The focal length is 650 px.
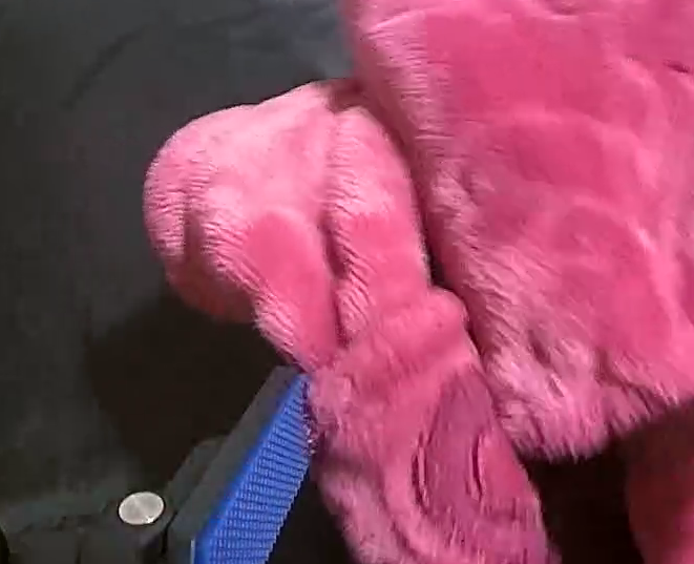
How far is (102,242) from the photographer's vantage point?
346 millimetres

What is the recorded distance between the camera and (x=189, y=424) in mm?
304

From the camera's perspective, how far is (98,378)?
315 mm

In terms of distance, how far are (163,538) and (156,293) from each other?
0.866 ft

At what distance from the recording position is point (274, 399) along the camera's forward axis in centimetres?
11.0

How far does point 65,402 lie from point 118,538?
260mm

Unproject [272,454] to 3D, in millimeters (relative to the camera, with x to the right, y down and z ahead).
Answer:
(-13, 28, 103)

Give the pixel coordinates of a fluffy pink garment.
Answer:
(613, 140)

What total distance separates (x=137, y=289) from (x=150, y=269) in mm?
13

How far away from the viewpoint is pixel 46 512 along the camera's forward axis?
0.933ft

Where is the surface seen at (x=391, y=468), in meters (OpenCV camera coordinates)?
(0.007, 0.033, 0.111)

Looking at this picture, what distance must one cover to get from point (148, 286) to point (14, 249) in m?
0.094

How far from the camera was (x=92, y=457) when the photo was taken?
298mm

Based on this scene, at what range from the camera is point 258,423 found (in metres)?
0.104

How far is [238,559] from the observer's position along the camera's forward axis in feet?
0.290
